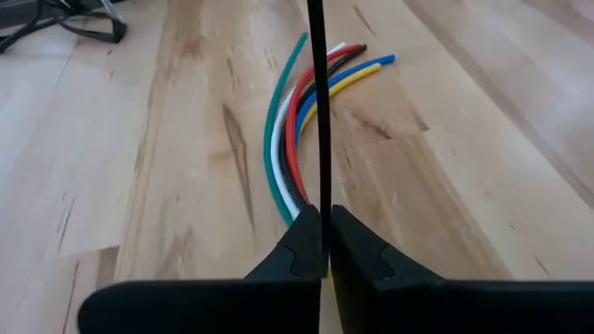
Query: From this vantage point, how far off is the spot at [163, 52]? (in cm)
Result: The spot at [163, 52] sits about 27.7 cm away.
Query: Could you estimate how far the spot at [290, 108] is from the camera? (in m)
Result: Roughly 0.188 m from the viewpoint.
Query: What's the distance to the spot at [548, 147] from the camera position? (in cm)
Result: That's 15.6 cm.
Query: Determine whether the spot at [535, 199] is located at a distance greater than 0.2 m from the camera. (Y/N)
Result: N.
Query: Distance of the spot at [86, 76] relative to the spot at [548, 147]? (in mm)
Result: Around 350 mm.
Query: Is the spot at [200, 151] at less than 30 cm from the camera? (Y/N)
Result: Y.
